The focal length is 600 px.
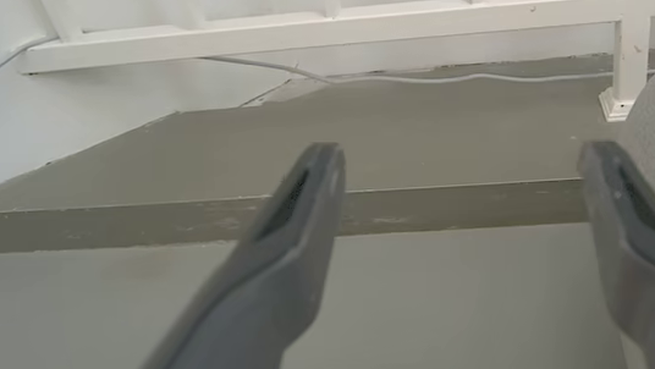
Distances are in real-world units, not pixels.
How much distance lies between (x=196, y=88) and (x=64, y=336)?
1.458 feet

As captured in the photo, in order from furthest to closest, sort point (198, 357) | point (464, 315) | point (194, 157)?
point (194, 157) → point (464, 315) → point (198, 357)

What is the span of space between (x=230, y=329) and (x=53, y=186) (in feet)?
3.193

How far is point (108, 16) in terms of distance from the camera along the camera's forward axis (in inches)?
37.83

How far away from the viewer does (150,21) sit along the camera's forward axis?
0.992 m

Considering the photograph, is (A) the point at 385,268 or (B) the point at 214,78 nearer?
(A) the point at 385,268

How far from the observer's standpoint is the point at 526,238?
0.735m

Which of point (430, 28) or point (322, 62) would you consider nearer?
point (430, 28)

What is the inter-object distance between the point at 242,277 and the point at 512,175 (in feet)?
2.267

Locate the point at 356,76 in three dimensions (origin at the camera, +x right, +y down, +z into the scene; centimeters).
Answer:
(5.1, -19.0, 105.1)

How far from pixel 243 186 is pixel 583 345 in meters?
0.479

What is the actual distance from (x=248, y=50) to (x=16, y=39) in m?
0.337

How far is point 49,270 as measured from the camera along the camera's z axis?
0.928 metres

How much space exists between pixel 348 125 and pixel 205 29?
0.806 feet

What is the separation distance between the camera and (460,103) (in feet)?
2.960

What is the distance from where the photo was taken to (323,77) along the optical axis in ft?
3.509

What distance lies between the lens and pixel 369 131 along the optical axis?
896 millimetres

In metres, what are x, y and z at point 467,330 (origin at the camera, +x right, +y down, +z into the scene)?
(0.153, 0.159, 0.658)

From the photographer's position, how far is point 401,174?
2.594 ft

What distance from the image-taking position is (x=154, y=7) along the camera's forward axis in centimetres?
98.8

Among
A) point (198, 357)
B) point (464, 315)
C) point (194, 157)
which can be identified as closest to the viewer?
point (198, 357)

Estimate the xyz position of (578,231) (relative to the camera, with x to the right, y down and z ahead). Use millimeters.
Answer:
(313, 62, 719)
